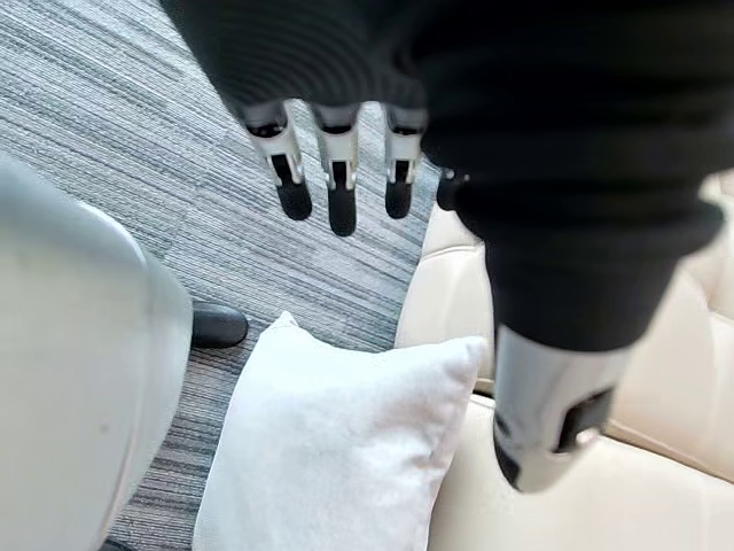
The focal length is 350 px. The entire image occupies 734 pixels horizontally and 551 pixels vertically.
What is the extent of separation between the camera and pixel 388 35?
0.055 meters

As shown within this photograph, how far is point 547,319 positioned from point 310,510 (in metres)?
0.308

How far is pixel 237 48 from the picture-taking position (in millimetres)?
65

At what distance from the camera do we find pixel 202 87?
0.584 m

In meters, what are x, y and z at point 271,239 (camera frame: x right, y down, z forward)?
(-0.183, -0.079, 0.601)

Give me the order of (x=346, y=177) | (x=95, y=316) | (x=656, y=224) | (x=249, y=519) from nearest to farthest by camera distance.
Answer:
(x=656, y=224) < (x=95, y=316) < (x=346, y=177) < (x=249, y=519)

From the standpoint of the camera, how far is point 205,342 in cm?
52.2

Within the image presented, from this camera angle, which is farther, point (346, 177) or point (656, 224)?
point (346, 177)

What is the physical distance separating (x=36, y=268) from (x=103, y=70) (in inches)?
23.93

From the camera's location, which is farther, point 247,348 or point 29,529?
point 247,348

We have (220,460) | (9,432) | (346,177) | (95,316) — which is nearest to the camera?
(9,432)

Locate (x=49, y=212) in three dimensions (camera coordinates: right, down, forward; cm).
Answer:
(-11.0, -2.4, 11.7)

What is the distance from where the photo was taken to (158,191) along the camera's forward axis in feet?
1.747

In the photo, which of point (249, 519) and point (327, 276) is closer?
point (249, 519)

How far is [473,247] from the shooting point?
0.507 meters

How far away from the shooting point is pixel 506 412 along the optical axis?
0.080m

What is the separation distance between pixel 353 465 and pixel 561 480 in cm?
19.0

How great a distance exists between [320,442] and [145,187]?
0.465 metres

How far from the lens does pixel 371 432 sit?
0.295 metres

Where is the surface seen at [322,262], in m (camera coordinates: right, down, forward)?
(-0.099, -0.042, 0.636)

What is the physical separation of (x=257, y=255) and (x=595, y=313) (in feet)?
1.914

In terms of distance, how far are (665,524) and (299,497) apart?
14.56 inches

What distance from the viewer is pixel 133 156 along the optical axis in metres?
0.525
